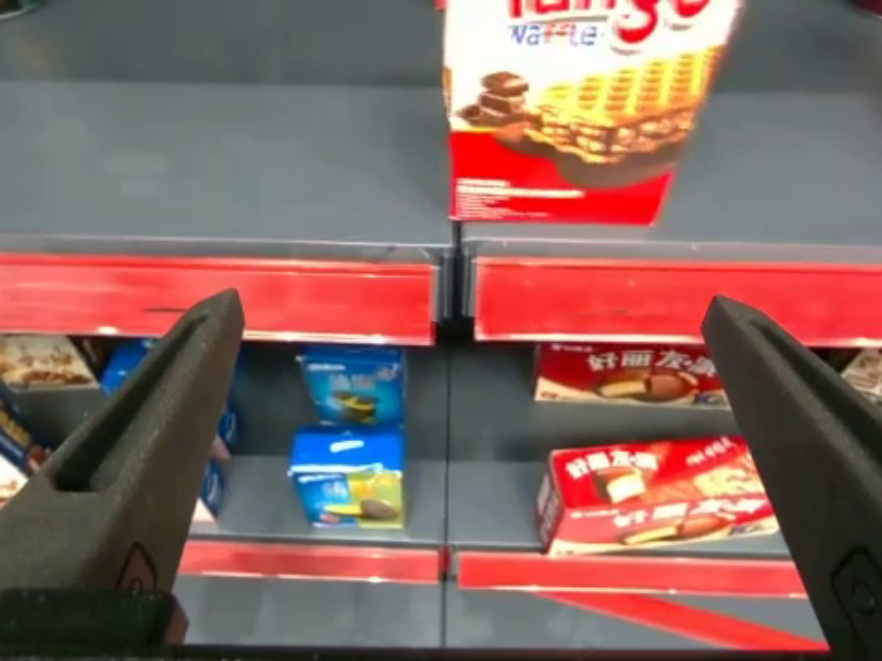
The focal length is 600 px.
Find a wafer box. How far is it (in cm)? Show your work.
Pixel: (577, 76)
Endpoints: (447, 112), (699, 112)
Size in the image = 699 - 447 = 252 px
Physical size ≈ 9.7 cm
Depth = focal length · physical size / size in the image = 600 · 9.7 / 252 = 23.1 cm
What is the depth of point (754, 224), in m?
0.273
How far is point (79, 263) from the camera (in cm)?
28.2
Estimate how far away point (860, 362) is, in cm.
56.3
